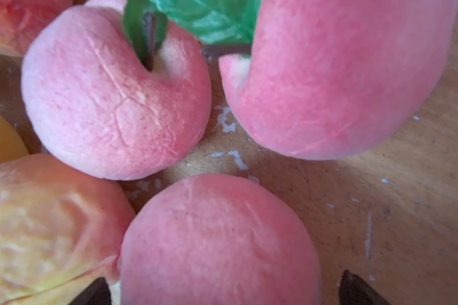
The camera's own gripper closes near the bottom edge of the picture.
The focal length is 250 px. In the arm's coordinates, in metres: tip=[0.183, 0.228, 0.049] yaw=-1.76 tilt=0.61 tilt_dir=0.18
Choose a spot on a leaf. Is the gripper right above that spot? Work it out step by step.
Leaf: pixel (212, 5)
Spot straight below the gripper: (227, 290)
Gap right in the image ≈ 0.001 m
Gap up in the image ≈ 0.089 m
Image right, in the arm's axes = (cos(yaw), sin(yaw)) = (cos(-1.76), sin(-1.76)) = (-0.188, -0.982)
Image up, in the arm's axes = (-sin(yaw), cos(yaw)) = (0.982, -0.188)
Move = gap right × image right + gap up × image up = 0.001 × (-0.188, -0.982) + 0.089 × (0.982, -0.188) = (0.087, -0.018) m
Target = tip + move = (0.183, 0.228) + (0.087, -0.018) = (0.270, 0.210) m
Length of the move = √(0.087² + (-0.018)²) = 0.089 m
Lined up (within 0.02 m)? 0.089 ≥ 0.02, so no
